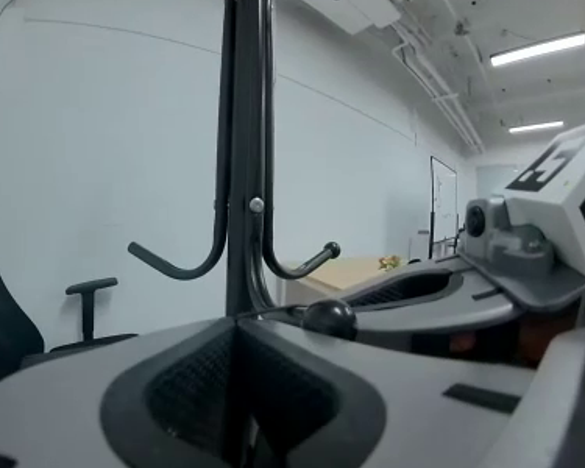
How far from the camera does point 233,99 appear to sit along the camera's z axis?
0.594 ft

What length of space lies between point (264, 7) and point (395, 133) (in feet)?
9.823

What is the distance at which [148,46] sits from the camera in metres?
0.896

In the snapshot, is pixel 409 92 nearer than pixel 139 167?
No

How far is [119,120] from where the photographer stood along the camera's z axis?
86.8 centimetres

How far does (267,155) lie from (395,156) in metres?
2.931

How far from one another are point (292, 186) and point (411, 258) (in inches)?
89.29

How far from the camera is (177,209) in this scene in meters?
1.126

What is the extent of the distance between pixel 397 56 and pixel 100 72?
8.946 feet

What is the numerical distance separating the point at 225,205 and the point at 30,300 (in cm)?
125.7

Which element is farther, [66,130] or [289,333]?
[66,130]

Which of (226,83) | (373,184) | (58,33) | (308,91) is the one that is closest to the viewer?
(226,83)

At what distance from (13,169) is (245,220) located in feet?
4.116

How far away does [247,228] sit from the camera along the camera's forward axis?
7.20 inches

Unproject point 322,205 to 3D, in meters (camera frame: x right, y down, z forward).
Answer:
(0.237, -0.225, 1.886)

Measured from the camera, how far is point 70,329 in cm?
79.7

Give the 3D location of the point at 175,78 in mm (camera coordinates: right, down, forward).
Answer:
(-618, -874, 1029)

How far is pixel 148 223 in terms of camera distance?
1033 mm

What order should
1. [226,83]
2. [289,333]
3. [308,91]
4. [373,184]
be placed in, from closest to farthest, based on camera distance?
[289,333], [226,83], [308,91], [373,184]

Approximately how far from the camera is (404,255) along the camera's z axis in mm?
3019

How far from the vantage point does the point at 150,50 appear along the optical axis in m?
0.907

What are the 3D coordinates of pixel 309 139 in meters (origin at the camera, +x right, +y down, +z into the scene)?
(0.152, -0.718, 1.751)
